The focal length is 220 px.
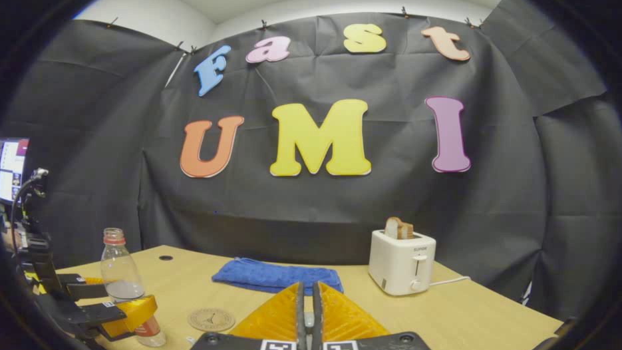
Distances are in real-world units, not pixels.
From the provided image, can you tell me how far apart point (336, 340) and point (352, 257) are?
0.608 meters

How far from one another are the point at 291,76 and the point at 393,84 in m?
0.391

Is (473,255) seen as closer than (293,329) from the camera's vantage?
No

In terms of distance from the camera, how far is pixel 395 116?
625 mm

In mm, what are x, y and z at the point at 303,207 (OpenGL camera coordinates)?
(-23, -113, -652)

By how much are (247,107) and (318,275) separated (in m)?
0.722

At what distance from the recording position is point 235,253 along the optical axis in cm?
67.5

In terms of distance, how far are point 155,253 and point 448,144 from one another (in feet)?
3.581

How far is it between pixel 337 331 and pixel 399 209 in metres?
0.578

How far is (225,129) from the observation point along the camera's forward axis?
2.537 ft

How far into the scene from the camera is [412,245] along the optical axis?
1.271 ft

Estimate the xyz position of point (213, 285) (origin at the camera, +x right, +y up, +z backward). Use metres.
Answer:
(-0.250, -0.314, -0.433)

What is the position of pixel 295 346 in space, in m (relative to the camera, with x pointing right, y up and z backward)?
(-0.006, -0.076, -0.058)

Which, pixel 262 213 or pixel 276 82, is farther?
pixel 276 82

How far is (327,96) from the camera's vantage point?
70.6 centimetres

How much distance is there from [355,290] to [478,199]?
18.90 inches

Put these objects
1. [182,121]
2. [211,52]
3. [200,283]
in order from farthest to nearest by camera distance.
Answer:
[211,52] > [182,121] > [200,283]

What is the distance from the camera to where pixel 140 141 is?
75.3cm

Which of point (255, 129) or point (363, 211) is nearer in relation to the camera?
point (363, 211)

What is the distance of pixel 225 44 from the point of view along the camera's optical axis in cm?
93.8

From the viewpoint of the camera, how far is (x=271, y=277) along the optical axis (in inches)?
19.08

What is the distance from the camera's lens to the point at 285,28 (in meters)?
0.858

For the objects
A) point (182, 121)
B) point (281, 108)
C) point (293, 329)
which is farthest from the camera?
point (182, 121)
